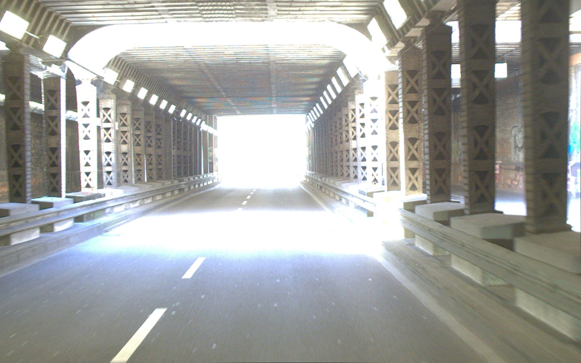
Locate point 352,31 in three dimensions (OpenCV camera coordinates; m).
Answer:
(1.76, -3.98, 28.29)

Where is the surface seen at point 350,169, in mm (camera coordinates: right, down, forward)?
(2533, -352, 42209)

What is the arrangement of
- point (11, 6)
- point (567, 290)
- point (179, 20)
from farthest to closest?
point (179, 20)
point (11, 6)
point (567, 290)

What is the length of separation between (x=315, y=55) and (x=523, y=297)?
21948 millimetres

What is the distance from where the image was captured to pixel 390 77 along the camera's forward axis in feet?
78.6

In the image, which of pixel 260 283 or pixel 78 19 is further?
pixel 78 19

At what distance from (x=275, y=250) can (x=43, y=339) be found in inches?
380

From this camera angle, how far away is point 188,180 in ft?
170

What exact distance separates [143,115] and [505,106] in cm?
2625

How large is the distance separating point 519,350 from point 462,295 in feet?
9.85

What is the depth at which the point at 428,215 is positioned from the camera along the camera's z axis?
632 inches

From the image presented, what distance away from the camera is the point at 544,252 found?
8729 mm

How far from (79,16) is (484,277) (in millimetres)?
13386

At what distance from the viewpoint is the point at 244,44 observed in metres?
28.3

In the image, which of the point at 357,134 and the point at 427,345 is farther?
the point at 357,134

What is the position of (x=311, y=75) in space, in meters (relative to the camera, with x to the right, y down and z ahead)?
(0.85, -3.81, 38.86)

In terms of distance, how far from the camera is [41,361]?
27.0 ft

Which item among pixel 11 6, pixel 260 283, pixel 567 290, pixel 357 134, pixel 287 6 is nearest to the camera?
pixel 567 290

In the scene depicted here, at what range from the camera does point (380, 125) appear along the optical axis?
28161 millimetres

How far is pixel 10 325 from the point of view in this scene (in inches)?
405

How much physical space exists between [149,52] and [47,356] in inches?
858

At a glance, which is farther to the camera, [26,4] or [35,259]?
[26,4]

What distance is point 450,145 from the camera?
1694 cm
